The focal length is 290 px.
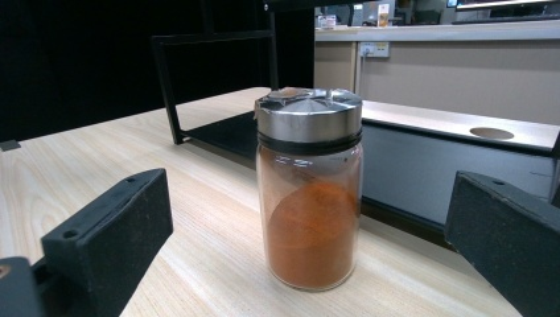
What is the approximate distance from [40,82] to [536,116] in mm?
2126

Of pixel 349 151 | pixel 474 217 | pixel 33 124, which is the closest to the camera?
pixel 474 217

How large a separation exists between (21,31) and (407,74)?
1.759 metres

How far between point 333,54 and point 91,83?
137.2 cm

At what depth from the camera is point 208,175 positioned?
36.0cm

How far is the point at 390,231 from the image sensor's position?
247 millimetres

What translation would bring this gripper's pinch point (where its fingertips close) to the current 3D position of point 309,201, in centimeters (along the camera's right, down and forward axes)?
(0.9, 1.9, 5.6)

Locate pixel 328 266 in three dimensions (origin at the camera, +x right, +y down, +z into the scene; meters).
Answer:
(0.031, 0.070, 0.185)

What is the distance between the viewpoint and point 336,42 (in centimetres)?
182.6

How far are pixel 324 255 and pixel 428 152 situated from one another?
10.06 inches

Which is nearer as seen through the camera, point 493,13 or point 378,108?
point 378,108

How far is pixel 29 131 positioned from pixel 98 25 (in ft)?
1.691

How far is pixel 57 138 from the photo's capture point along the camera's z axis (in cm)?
51.9

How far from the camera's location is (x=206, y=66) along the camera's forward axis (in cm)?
156.3

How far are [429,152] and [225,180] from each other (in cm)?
26.1

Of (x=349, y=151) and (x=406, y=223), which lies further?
(x=406, y=223)

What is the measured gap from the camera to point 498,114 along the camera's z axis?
139.2 centimetres

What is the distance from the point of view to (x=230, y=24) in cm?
164.1

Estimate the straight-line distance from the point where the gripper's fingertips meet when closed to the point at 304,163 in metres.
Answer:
0.050

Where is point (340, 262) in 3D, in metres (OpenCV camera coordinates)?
(0.040, 0.068, 0.189)

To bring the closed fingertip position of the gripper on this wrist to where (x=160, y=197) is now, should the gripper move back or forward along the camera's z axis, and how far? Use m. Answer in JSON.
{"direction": "back", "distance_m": 0.024}

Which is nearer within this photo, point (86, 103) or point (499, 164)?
point (499, 164)

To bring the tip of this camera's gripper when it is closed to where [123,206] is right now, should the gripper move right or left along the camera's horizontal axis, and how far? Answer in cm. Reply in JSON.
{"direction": "left", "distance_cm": 4.7}

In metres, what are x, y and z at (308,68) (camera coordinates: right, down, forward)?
(0.176, -0.554, 1.760)

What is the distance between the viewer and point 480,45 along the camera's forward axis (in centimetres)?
135.1

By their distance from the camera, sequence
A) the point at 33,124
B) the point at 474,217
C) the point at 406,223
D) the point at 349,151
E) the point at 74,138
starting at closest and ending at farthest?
the point at 474,217 → the point at 349,151 → the point at 406,223 → the point at 74,138 → the point at 33,124

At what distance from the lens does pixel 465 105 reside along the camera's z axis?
1.473m
